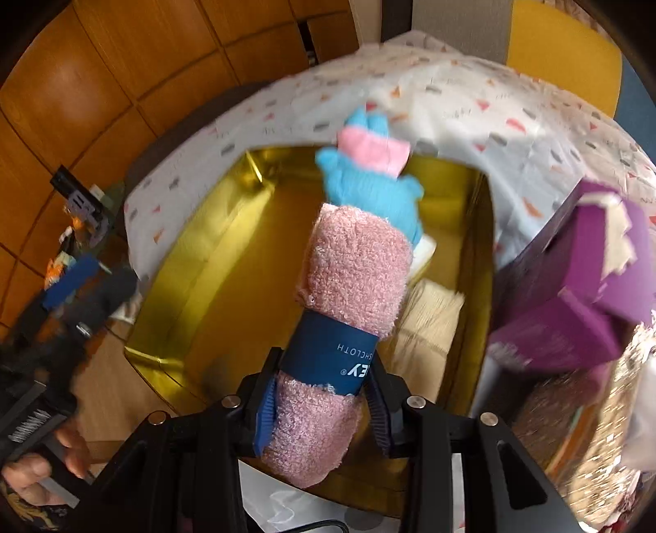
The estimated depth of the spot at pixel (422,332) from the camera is 6.4 inches.
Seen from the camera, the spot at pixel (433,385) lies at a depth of 5.7 inches.
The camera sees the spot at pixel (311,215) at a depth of 10.3 inches.
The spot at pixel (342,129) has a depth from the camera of 7.5 inches.
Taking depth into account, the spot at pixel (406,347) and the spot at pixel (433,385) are 1.3 inches apart.
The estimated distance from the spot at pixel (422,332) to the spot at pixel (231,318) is 6.8 inches.
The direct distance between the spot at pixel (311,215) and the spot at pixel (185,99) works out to 34.8 inches.
